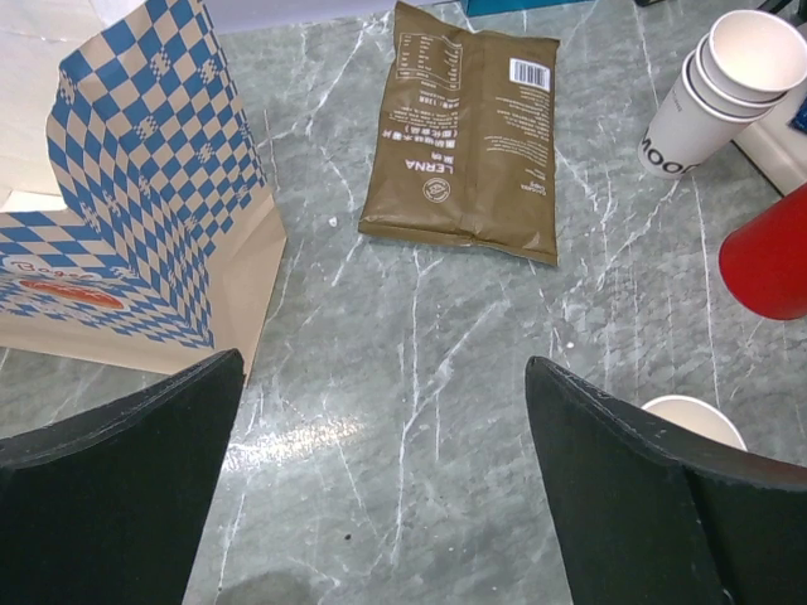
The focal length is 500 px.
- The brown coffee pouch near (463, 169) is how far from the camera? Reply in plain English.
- About 48.9 centimetres from the camera.
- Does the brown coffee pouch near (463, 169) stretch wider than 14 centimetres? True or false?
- true
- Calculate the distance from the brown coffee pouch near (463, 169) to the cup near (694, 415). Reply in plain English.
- They're about 29.5 centimetres apart.
